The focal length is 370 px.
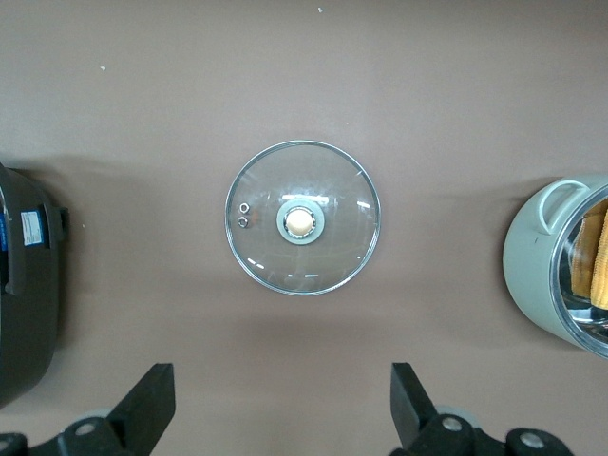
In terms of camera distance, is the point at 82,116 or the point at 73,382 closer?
the point at 82,116

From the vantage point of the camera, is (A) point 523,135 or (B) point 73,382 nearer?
(A) point 523,135

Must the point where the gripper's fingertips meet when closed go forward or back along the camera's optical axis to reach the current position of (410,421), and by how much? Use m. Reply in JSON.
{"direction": "back", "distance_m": 0.043}

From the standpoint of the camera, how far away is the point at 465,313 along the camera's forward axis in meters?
0.580

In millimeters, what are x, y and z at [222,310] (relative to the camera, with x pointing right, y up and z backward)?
(-134, -125, -587)

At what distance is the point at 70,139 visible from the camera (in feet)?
1.860

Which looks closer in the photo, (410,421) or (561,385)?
(410,421)

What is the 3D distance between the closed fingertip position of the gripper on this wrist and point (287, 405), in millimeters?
488

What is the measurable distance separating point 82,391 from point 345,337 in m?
0.445

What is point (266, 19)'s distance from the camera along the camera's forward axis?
0.545 meters

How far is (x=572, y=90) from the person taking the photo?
0.546m

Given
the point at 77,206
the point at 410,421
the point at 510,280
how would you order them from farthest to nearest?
the point at 77,206 > the point at 510,280 > the point at 410,421

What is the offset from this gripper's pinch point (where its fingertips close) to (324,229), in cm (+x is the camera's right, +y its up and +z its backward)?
(3.7, 6.6, -40.6)

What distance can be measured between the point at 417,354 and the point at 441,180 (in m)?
0.277

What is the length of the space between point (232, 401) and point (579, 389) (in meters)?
0.560

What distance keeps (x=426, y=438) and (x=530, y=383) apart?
61.7 centimetres

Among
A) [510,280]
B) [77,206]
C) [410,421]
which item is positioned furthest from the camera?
[77,206]

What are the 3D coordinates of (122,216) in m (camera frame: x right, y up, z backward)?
(-0.291, 0.025, -0.577)

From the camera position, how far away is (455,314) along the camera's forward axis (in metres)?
0.580

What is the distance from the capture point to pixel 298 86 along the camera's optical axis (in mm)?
553

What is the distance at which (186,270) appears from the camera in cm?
58.2

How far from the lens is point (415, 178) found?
0.563 m

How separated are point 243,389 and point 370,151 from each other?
1.414ft

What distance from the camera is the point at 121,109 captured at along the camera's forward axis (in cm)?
56.1

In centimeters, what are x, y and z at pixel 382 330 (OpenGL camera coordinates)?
(12.0, -15.6, -58.5)

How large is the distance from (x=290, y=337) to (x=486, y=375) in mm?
322

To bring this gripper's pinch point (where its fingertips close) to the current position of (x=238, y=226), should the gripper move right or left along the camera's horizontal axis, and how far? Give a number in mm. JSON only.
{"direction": "left", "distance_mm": 95}
